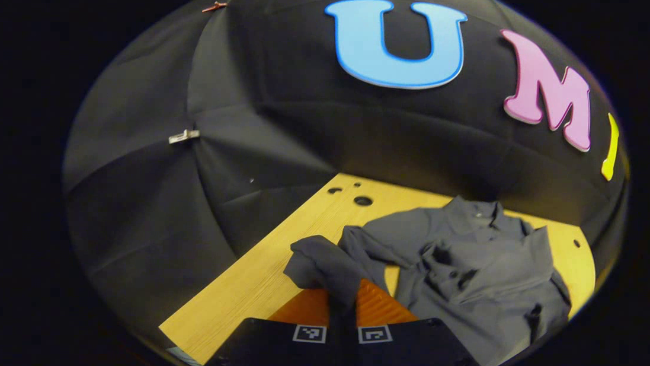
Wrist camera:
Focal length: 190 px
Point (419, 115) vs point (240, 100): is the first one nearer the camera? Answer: yes
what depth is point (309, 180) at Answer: It's roughly 26.6 inches from the lens.
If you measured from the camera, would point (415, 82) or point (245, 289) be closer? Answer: Point (245, 289), it seems.
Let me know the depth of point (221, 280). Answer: Its depth is about 10.5 inches.
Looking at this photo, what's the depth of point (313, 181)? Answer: 26.8 inches, roughly.
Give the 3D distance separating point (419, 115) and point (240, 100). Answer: Roughly 21.0 inches.
